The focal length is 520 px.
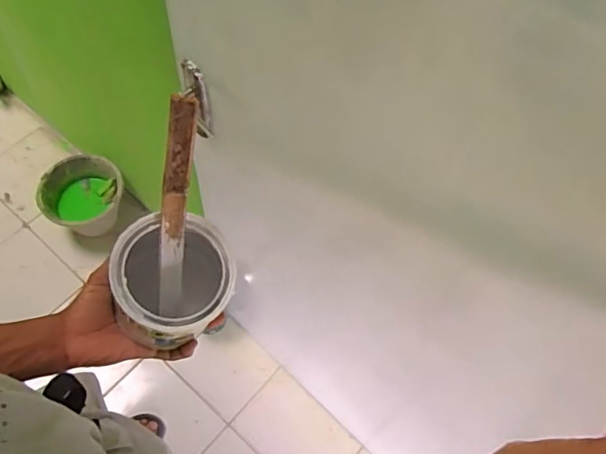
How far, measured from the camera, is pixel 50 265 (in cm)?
168.5

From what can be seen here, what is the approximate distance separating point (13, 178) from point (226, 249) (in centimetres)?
167.3

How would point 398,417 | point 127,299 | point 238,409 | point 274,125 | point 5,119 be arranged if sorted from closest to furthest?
point 127,299 → point 274,125 → point 398,417 → point 238,409 → point 5,119

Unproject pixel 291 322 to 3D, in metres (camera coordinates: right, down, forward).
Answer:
(-0.030, 0.251, 1.378)

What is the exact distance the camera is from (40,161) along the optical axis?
1848mm

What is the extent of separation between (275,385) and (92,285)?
1.05 metres

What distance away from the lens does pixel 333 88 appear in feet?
1.94

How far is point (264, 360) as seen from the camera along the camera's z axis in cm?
151.0

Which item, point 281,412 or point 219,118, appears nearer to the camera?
point 219,118

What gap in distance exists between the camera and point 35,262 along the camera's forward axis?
1.70 m

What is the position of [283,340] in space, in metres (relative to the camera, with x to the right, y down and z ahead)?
(-0.053, 0.313, 1.440)

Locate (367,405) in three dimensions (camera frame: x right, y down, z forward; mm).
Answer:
(157, 438, 1301)

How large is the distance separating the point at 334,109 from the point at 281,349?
0.99 m

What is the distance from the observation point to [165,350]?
0.53m

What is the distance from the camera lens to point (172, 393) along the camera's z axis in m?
1.46

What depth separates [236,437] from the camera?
1.42m

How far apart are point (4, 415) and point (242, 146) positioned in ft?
1.78

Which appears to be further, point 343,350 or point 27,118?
point 27,118

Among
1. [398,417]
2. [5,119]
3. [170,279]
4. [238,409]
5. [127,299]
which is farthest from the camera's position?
[5,119]

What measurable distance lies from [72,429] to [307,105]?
17.91 inches

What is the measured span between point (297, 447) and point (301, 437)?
0.095 ft

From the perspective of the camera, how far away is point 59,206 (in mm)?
1677

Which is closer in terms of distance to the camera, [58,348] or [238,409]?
[58,348]
